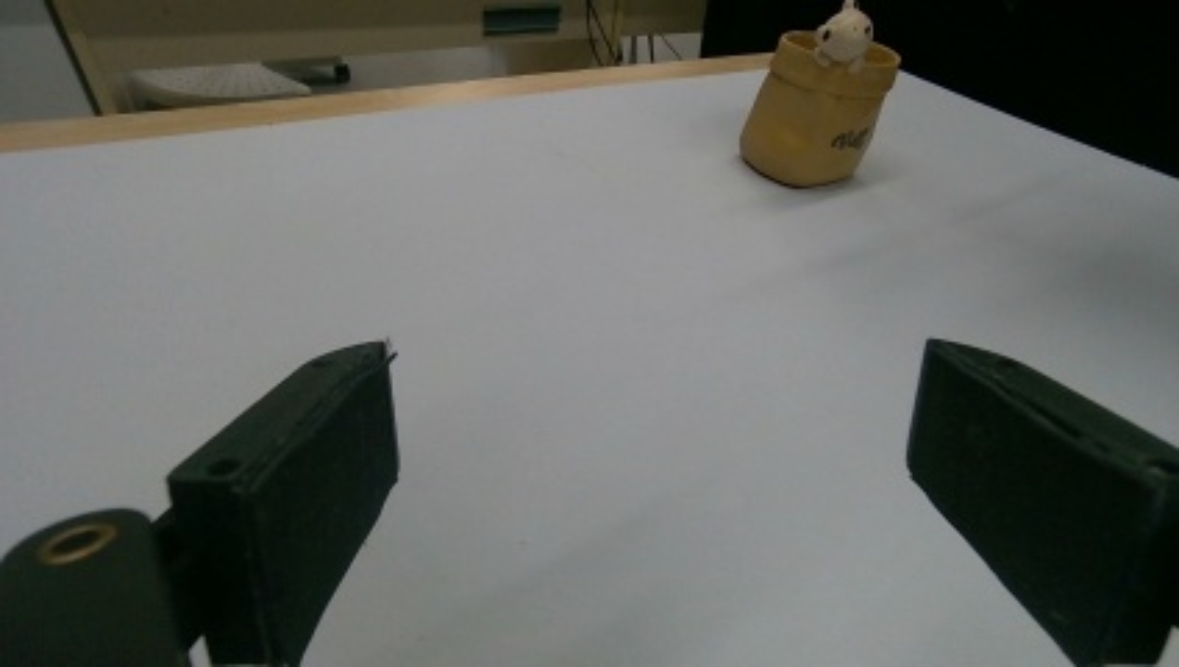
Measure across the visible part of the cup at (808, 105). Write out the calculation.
Physical size ≈ 7.4 cm
Endpoints: (759, 86), (870, 130)
Apparent size = √((870 - 759)² + (130 - 86)²) = 119 px
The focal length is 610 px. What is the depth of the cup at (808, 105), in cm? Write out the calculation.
Depth = focal length · physical size / apparent size = 610 · 7.4 / 119 = 37.9 cm
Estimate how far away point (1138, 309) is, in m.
0.315
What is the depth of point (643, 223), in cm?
33.1
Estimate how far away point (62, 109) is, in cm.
108.4
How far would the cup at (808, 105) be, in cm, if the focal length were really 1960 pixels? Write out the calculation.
Depth = focal length · physical size / apparent size = 1960 · 7.4 / 119 = 121.9 cm
